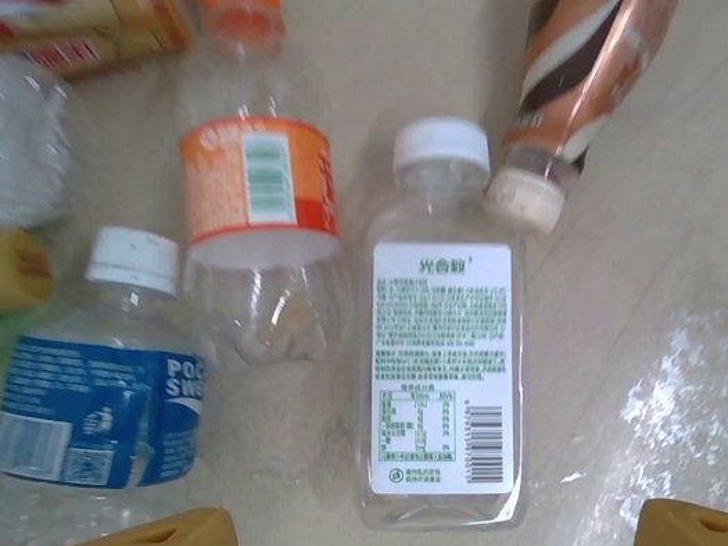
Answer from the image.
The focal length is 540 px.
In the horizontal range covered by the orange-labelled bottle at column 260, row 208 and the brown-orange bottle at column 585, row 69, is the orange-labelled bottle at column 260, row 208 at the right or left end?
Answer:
Left.
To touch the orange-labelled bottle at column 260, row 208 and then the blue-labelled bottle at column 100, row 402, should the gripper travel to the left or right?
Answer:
Left.
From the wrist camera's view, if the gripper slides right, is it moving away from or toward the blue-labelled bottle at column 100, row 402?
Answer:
Away from.
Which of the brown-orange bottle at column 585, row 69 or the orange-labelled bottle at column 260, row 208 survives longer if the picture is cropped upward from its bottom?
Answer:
The brown-orange bottle.
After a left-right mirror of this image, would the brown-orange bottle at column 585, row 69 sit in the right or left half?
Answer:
Left.
